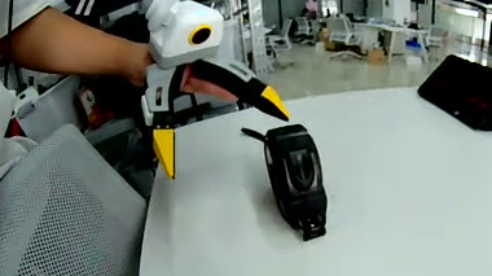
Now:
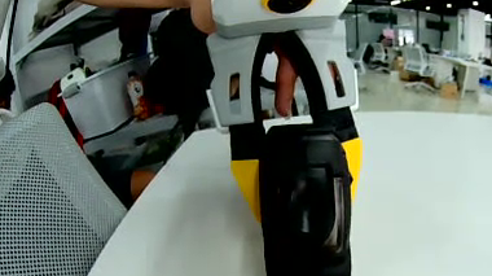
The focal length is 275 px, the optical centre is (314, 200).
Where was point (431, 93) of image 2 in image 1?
[358, 60]
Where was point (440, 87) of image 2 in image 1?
[367, 53]
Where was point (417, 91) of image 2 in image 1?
[344, 60]
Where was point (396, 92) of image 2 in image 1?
[323, 63]
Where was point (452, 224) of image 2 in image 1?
[382, 172]
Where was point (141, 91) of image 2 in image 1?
[93, 99]
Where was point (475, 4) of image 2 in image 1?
out of view
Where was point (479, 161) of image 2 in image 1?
[399, 127]
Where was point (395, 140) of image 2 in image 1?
[335, 119]
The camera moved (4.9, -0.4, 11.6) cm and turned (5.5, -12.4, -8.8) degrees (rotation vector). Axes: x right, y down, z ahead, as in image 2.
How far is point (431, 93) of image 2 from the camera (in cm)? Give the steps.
Match in image 1: (358, 60)
Lens distortion: too large to triangulate
Estimated depth ≈ 349.9 cm
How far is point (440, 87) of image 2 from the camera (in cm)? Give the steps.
Match in image 1: (367, 53)
Lens distortion: too large to triangulate
Estimated depth ≈ 357.4 cm
